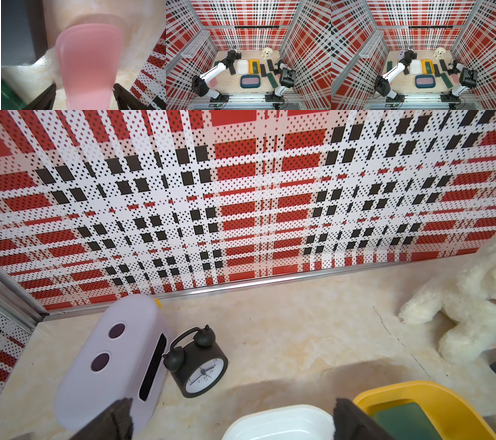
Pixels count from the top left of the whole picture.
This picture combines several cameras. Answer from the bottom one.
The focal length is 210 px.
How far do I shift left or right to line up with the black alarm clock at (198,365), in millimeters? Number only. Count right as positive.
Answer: -46
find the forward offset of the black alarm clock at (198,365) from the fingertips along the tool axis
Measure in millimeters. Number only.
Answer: 170
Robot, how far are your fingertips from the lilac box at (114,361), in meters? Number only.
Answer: 0.259
